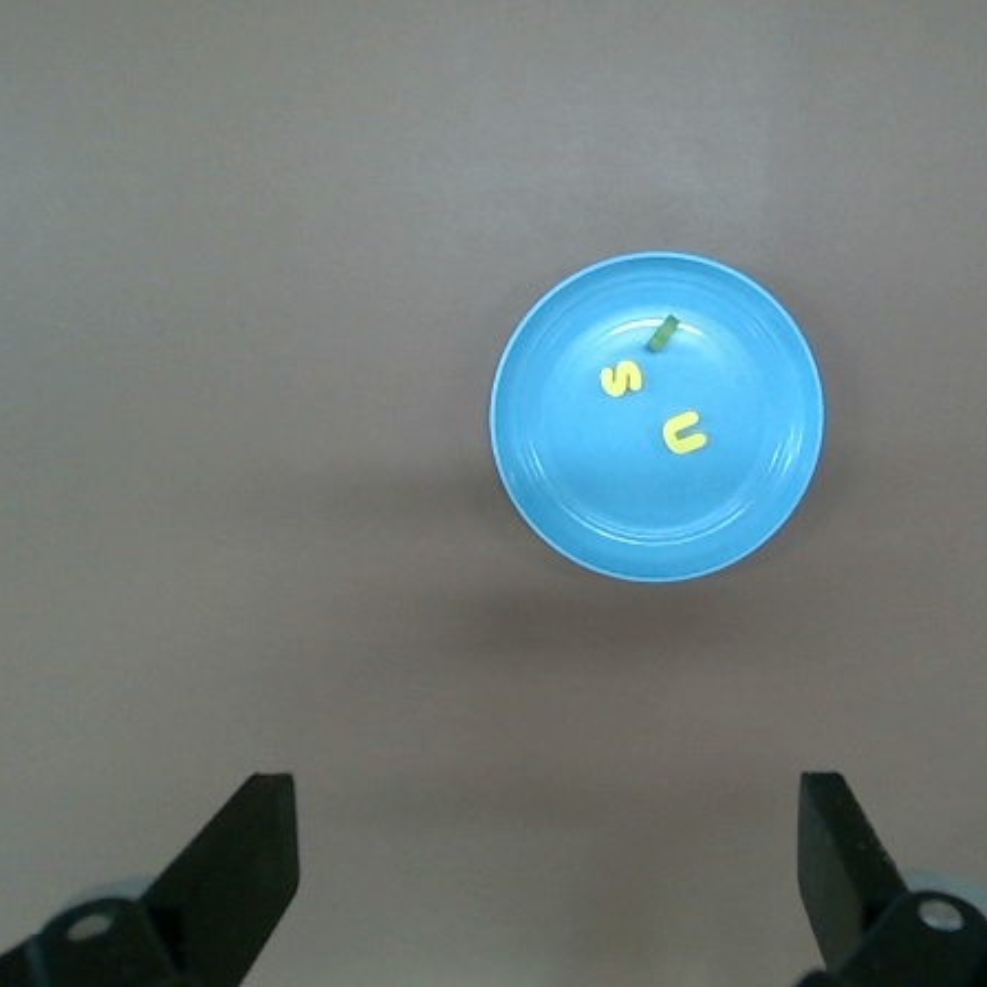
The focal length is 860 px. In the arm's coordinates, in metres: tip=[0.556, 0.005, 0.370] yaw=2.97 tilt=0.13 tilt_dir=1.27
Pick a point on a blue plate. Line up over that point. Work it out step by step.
Blue plate: at (620, 485)
Spot straight below the gripper: (596, 439)
Offset right in the image ≈ 0.013 m
Offset up in the image ≈ -0.029 m
Image right, in the arm's axes = (cos(yaw), sin(yaw)) = (cos(2.97), sin(2.97)) = (-0.985, 0.171)
Image up, in the arm's axes = (-sin(yaw), cos(yaw)) = (-0.171, -0.985)
Move = offset right × image right + offset up × image up = 0.013 × (-0.985, 0.171) + (-0.029) × (-0.171, -0.985) = (-0.008, 0.031) m
Target = tip + move = (0.556, 0.005) + (-0.008, 0.031) = (0.548, 0.036) m
Length of the move = √((-0.008)² + 0.031²) = 0.032 m
Lined up before the move (within 0.02 m)? 0.032 ≥ 0.02, so no
